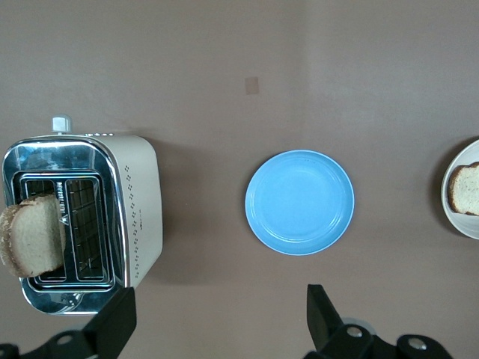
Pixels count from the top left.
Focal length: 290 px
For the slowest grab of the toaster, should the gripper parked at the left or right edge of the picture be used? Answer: right
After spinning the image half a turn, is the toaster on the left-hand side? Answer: no
